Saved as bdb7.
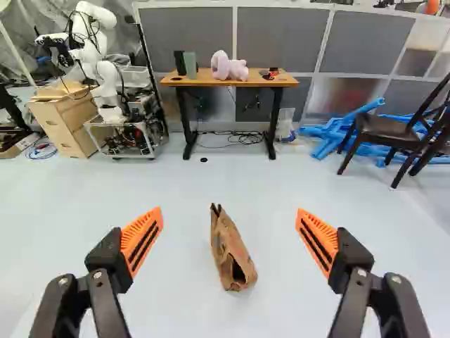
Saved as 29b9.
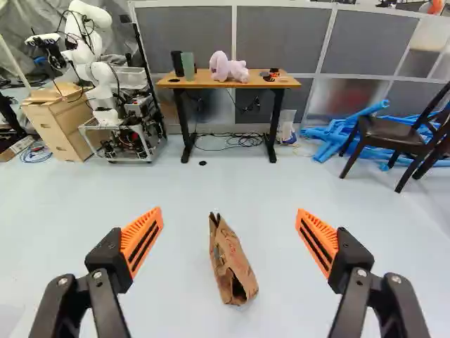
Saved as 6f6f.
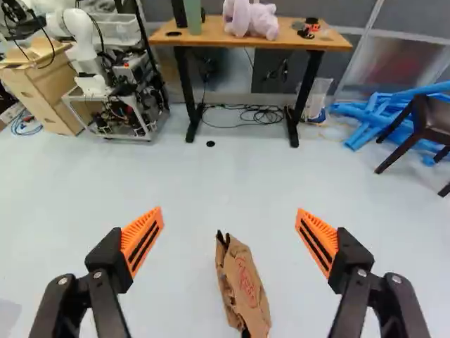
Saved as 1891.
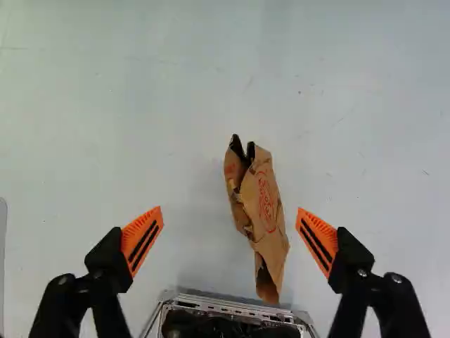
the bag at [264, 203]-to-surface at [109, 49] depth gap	23 cm.
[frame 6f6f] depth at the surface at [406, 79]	144 cm.
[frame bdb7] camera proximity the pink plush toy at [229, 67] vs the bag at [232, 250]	The bag.
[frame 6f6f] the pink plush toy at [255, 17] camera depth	86 cm.
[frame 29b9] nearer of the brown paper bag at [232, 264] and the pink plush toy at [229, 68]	The brown paper bag.
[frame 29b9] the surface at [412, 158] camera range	163 cm.
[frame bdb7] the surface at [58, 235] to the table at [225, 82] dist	163 cm.
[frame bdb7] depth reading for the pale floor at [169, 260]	101 cm.
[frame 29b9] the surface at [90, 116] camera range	167 cm.
